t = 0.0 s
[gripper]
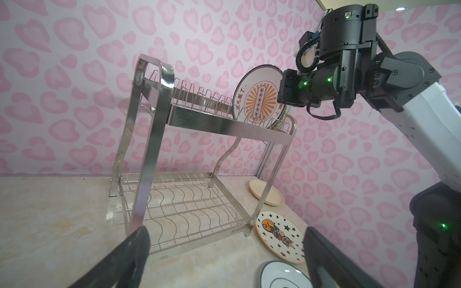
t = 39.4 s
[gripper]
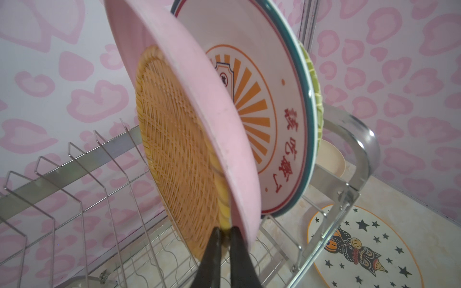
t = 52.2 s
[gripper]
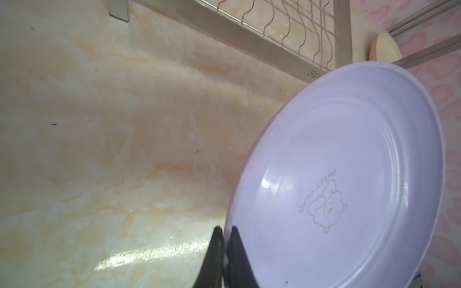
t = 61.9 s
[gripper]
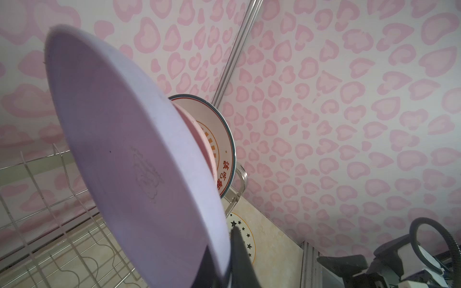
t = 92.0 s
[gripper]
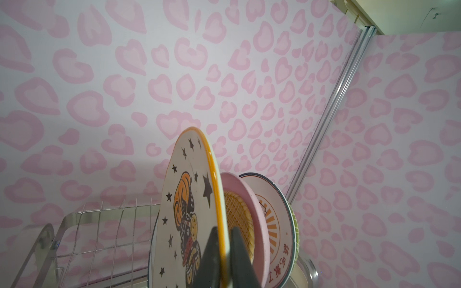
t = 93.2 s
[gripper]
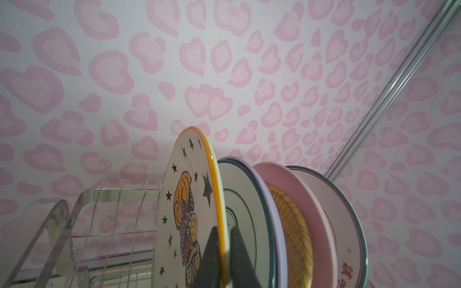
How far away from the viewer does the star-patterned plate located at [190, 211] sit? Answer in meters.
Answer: Roughly 0.133 meters.
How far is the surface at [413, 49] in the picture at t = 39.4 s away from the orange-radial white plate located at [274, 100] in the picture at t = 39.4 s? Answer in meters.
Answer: Roughly 0.522 meters.
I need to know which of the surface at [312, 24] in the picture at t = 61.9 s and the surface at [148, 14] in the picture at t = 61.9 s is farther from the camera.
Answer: The surface at [312, 24] in the picture at t = 61.9 s.
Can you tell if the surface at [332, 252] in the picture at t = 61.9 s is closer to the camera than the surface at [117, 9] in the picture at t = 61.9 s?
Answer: No.
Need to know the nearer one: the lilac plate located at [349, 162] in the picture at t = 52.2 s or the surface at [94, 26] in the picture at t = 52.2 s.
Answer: The lilac plate located at [349, 162] in the picture at t = 52.2 s.
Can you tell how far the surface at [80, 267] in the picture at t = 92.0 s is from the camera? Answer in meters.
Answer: Roughly 0.470 meters.
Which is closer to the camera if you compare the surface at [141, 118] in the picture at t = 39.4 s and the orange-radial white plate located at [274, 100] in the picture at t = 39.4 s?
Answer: The orange-radial white plate located at [274, 100] in the picture at t = 39.4 s.
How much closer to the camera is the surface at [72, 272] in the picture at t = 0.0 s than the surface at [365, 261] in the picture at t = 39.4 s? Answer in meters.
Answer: 0.058 meters.
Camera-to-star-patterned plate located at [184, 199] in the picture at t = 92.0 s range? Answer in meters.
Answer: Roughly 0.149 meters.
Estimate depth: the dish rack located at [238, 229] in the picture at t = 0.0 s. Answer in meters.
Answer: Roughly 0.502 meters.
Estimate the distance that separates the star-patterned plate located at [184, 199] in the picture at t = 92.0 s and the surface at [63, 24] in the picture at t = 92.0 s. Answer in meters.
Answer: Roughly 0.376 meters.
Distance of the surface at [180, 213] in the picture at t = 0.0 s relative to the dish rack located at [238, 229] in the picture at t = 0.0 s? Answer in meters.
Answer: Roughly 0.201 meters.
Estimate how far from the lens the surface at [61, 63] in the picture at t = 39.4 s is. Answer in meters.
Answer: Roughly 0.256 meters.
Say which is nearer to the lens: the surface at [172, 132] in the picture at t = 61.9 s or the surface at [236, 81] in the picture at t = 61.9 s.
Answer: The surface at [172, 132] in the picture at t = 61.9 s.
